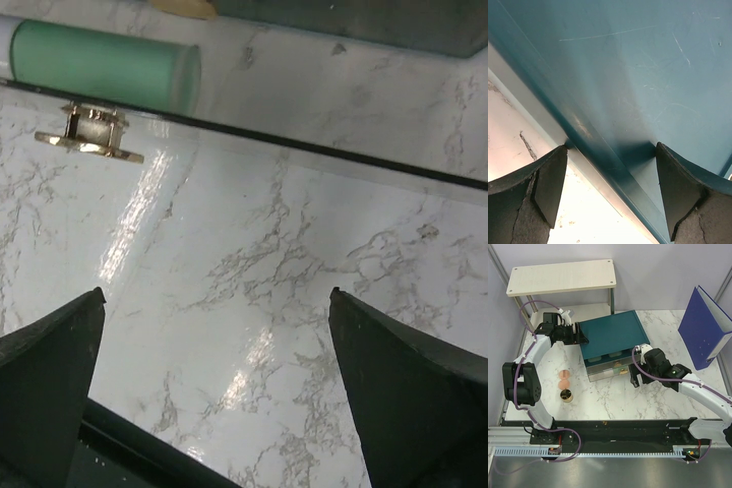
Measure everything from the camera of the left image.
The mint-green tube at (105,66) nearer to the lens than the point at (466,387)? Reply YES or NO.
NO

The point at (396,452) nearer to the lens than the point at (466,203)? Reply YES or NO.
YES

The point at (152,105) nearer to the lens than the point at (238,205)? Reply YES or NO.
YES

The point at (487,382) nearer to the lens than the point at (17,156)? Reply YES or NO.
YES

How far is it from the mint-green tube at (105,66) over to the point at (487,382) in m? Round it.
0.15 meters

